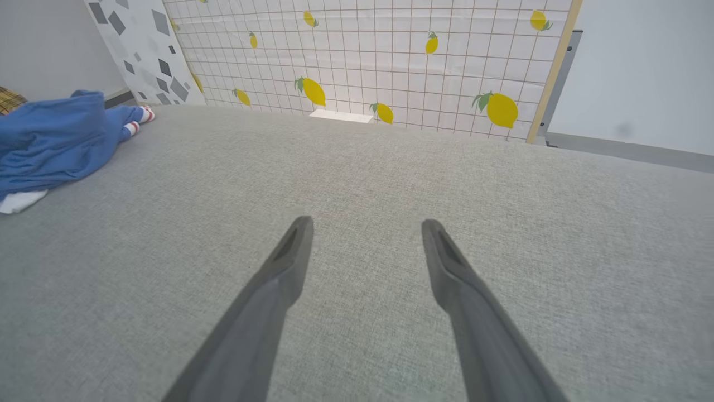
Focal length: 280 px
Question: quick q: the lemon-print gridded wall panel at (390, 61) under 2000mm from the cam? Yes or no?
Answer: Yes.

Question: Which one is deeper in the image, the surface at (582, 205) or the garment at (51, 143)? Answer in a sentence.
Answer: Out of the garment at (51, 143) and the surface at (582, 205), the one further from the camera is the garment at (51, 143).

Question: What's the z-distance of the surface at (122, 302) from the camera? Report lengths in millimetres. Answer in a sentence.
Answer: The camera depth at the surface at (122, 302) is 174mm.

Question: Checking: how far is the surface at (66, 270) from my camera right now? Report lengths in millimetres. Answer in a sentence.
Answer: The surface at (66, 270) is at a depth of 198mm.

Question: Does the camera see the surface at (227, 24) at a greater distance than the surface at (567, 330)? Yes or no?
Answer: Yes.

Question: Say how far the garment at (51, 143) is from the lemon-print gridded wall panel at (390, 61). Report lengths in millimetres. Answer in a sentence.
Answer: Measured in 3D, the distance from the garment at (51, 143) to the lemon-print gridded wall panel at (390, 61) is 732mm.

